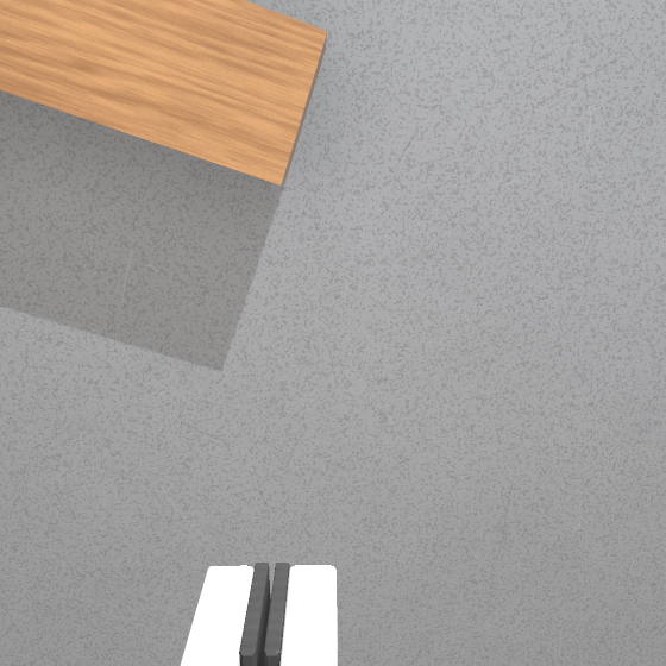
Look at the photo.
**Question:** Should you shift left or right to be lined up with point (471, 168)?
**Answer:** Right.

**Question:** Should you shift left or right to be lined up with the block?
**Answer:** Left.

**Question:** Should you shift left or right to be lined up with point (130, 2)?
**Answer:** Left.

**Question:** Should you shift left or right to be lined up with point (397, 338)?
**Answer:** Right.

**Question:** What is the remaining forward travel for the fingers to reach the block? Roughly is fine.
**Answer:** About 12 cm, forward only.

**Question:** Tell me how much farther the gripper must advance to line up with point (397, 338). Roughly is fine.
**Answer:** Around 15 cm to go.

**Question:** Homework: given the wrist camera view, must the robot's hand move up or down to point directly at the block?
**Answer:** Up, in the camera frame.

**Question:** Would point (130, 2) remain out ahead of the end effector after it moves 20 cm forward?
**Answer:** No

